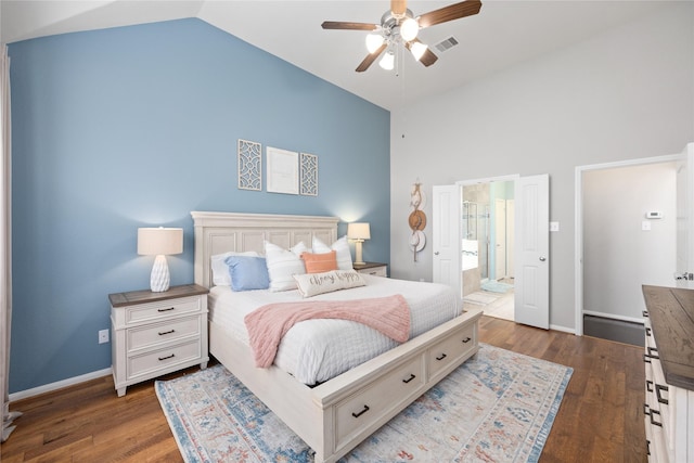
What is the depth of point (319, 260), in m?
3.094
